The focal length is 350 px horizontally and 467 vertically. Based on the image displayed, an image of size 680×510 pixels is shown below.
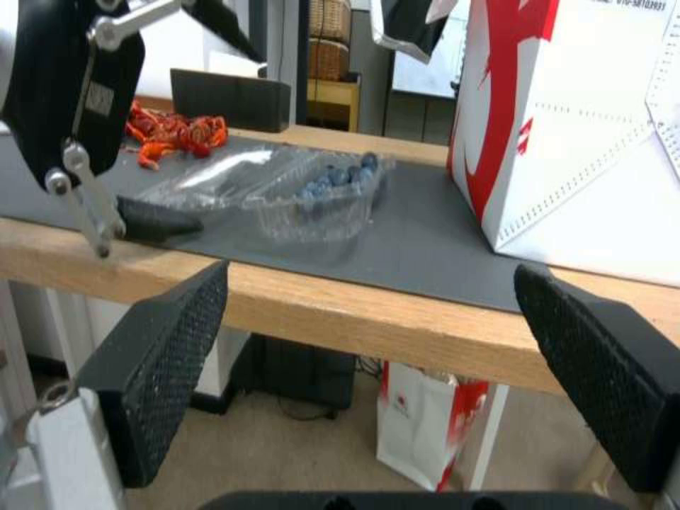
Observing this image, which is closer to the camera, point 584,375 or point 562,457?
point 584,375

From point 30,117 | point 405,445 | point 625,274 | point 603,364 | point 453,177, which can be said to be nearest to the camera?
point 603,364

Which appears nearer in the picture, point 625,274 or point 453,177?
point 625,274

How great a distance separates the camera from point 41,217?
0.27 metres

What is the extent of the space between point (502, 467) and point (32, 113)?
49.62 inches

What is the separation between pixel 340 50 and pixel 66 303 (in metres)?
1.93

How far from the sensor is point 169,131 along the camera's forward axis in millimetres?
500

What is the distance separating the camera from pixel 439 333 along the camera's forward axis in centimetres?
20.5

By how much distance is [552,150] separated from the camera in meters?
0.27

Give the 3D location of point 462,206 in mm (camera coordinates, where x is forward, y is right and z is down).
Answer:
(411, 145, -45)

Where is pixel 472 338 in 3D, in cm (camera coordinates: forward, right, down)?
(20.3, 7.8, 3.7)

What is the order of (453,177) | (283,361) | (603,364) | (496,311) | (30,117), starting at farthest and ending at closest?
(283,361)
(453,177)
(496,311)
(30,117)
(603,364)

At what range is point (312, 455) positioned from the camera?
107.0 centimetres

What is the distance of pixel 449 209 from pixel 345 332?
0.759 feet

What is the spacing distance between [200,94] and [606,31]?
67.3 centimetres

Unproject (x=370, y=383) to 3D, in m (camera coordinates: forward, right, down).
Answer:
(1.336, 0.114, 0.371)

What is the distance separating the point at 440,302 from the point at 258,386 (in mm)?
1074

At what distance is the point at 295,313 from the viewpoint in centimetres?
21.6

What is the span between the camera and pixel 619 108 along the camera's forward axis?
258 mm

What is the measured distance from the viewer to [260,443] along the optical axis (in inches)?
42.74

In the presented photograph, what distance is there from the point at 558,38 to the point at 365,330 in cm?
21.6

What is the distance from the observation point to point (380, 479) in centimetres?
103.5

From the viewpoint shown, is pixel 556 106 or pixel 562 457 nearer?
pixel 556 106
